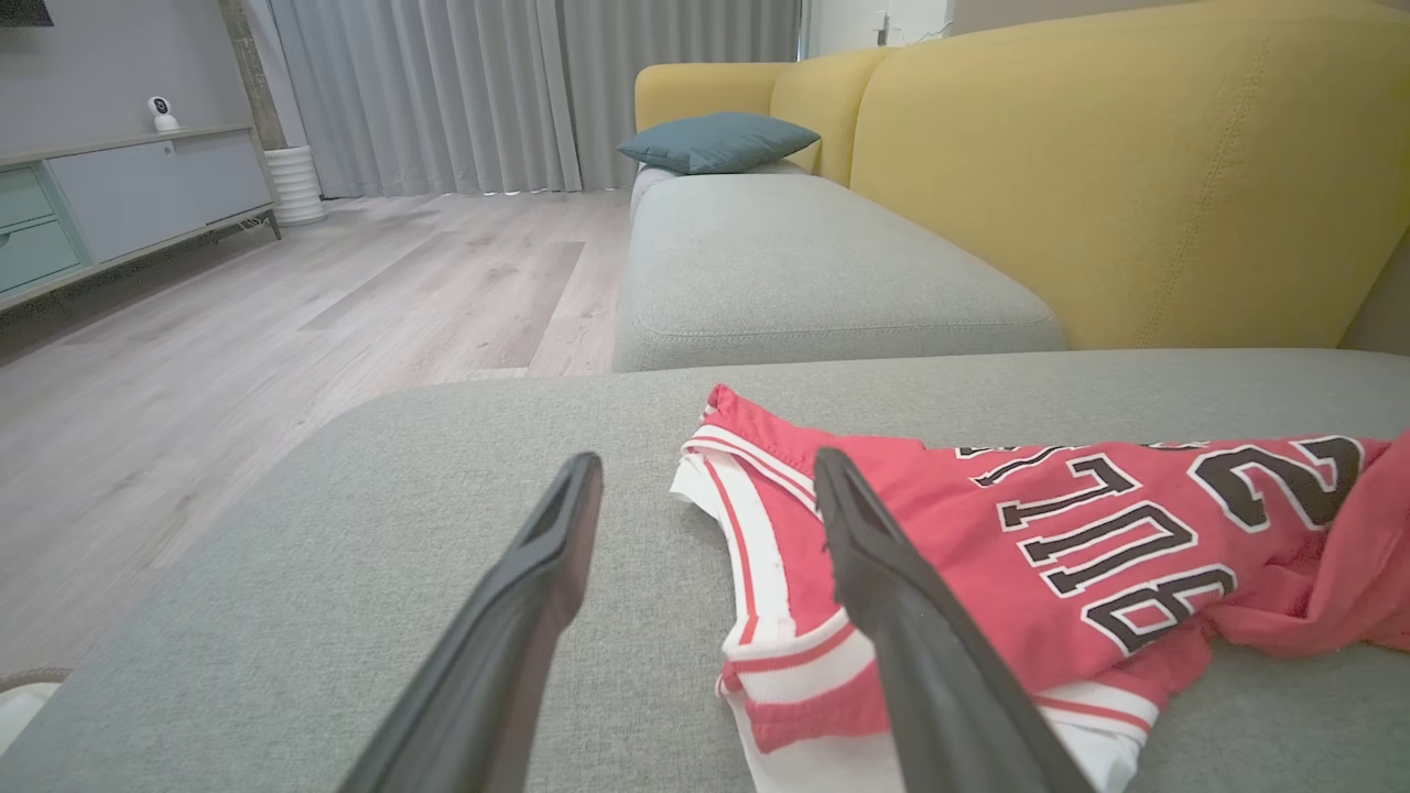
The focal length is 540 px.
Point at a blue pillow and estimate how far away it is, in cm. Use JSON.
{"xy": [717, 139], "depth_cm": 156.5}
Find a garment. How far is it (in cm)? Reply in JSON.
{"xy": [989, 561], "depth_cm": 22.1}
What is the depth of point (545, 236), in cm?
238.8
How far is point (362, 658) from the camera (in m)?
0.222
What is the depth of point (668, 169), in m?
1.634
